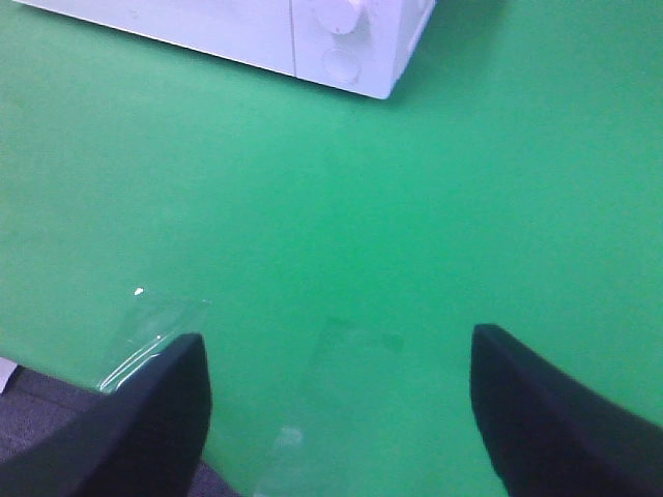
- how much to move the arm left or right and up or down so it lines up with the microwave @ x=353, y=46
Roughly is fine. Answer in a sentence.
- The end effector points straight at the microwave after shifting 3 cm to the right and 6 cm up.
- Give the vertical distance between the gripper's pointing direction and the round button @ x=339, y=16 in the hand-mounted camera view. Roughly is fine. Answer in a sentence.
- The TCP, moving up or down in the tool frame to center on the round button @ x=339, y=16, needs to go 8 cm up.
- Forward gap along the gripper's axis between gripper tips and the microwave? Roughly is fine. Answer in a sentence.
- The fingertips would draw even with the microwave after a forward move of 35 cm.
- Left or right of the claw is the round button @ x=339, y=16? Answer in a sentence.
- To grasp the round button @ x=339, y=16, the jaws have to slide right.
